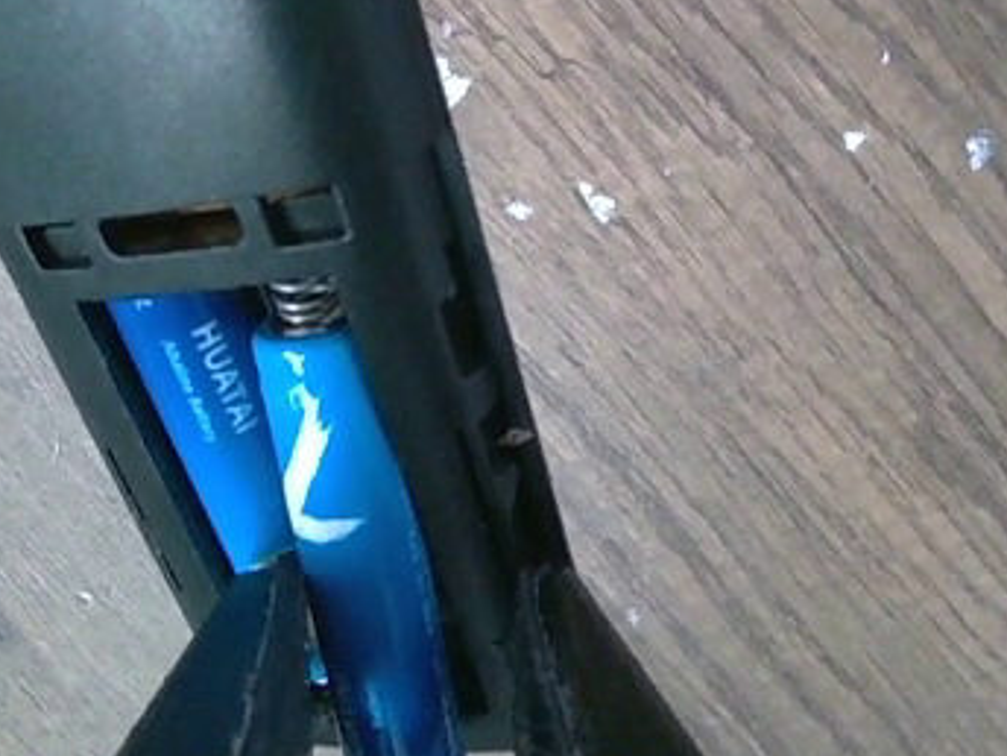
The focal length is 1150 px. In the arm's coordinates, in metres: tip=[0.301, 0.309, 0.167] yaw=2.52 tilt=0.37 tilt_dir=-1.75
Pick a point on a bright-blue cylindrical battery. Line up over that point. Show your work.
Bright-blue cylindrical battery: pixel (343, 487)
Spot straight below the gripper: (458, 635)
Gap right in the picture ≈ -0.007 m
Gap up in the picture ≈ 0.016 m
Picture right, in the arm's axes = (cos(yaw), sin(yaw)) = (cos(2.52), sin(2.52)) = (-0.813, 0.582)
Picture up, in the arm's axes = (-sin(yaw), cos(yaw)) = (-0.582, -0.813)
Move = gap right × picture right + gap up × picture up = -0.007 × (-0.813, 0.582) + 0.016 × (-0.582, -0.813) = (-0.004, -0.017) m
New position = tip + move = (0.301, 0.309) + (-0.004, -0.017) = (0.297, 0.292) m
Distance to move = √((-0.004)² + (-0.017)²) = 0.017 m
Lined up already (within 0.02 m)? 0.017 < 0.02, so yes
